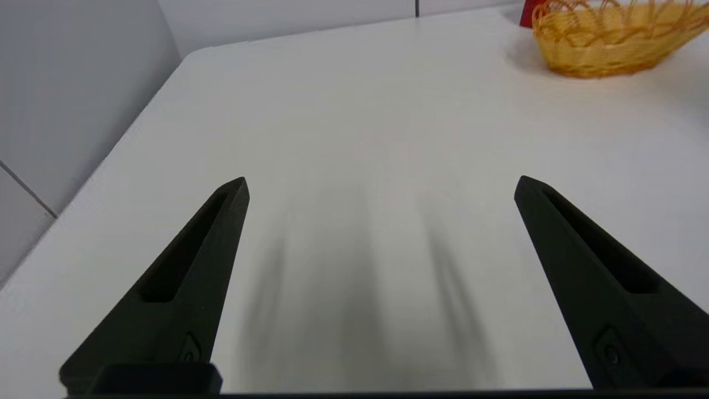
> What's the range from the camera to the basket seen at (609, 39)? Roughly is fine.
13 in
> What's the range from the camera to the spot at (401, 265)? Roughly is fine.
9 in
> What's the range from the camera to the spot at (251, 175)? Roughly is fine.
12 in
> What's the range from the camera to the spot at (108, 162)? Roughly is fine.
14 in
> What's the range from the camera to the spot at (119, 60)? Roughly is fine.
17 in
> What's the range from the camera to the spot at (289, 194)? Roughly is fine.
11 in
